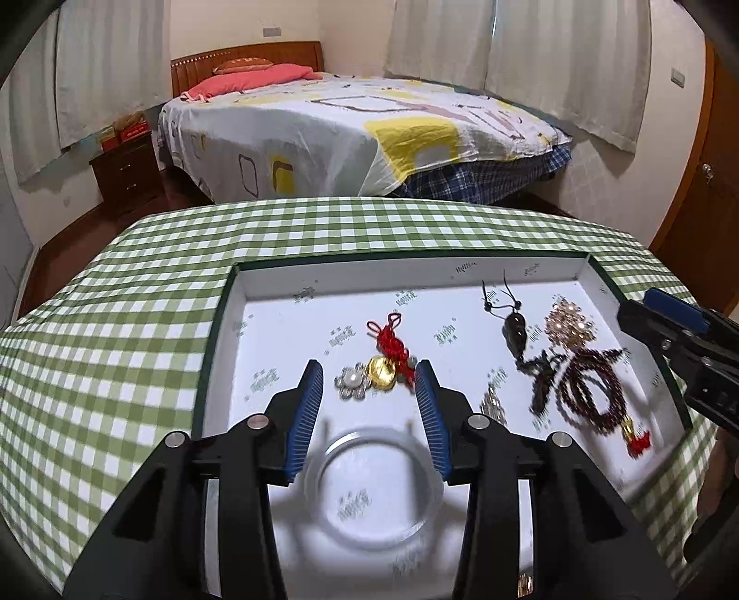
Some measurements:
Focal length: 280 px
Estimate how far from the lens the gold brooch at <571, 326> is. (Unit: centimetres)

18.5 centimetres.

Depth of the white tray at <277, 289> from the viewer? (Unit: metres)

That's 0.204 metres.

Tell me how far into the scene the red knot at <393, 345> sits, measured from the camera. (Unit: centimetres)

Maybe 17.4 centimetres.

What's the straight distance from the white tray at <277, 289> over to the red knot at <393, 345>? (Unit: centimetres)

Just about 9.5 centimetres.

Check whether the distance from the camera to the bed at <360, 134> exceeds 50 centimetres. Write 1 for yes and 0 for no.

0

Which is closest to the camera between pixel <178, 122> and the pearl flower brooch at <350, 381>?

The pearl flower brooch at <350, 381> is closer.

